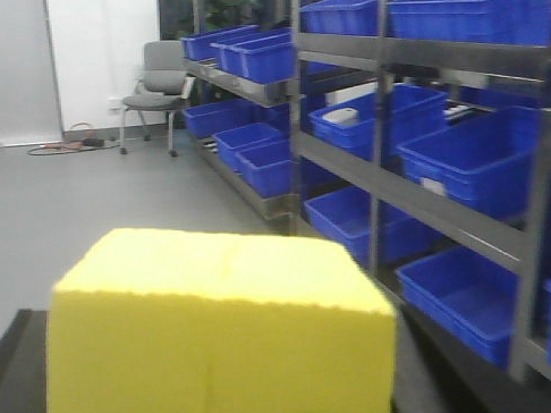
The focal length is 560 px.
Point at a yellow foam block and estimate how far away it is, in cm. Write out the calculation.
Position in the image: (218, 359)
Endpoints: (47, 355), (395, 355)
Apparent size = 395 - 47 = 348 px
Actual size ≈ 4.9 cm
Distance from the camera = focal length * actual size / apparent size = 560 * 4.9 / 348 = 7.9 cm
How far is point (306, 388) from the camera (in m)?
0.079
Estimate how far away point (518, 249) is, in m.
1.292
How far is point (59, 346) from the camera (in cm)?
7.7
